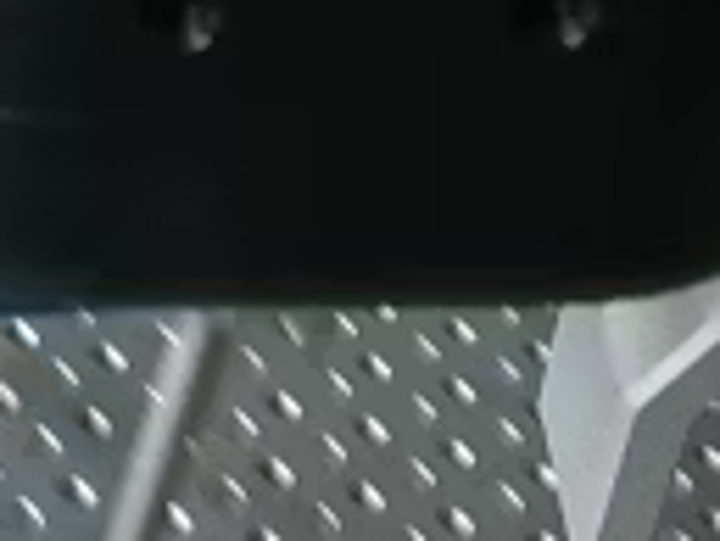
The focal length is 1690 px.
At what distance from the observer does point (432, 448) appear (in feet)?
1.23

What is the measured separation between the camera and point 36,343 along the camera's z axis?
1.183ft

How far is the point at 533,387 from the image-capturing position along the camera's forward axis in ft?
1.31

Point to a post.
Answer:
(136, 521)

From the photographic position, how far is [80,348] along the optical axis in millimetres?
364

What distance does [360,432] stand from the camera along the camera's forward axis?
0.38 meters
